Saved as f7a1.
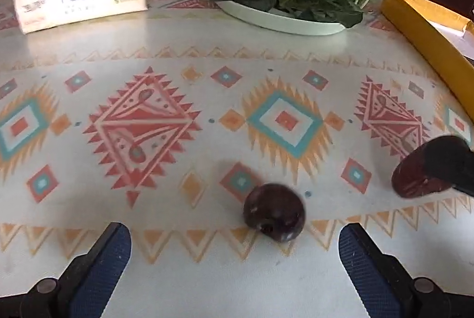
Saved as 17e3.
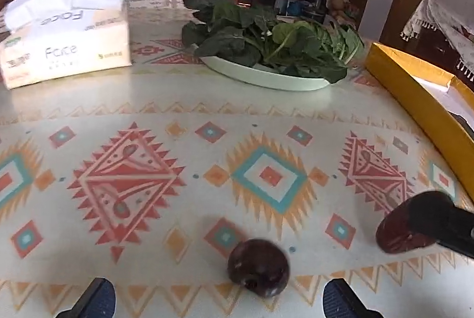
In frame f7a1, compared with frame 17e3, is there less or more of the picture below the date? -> more
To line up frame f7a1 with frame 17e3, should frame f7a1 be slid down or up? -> down
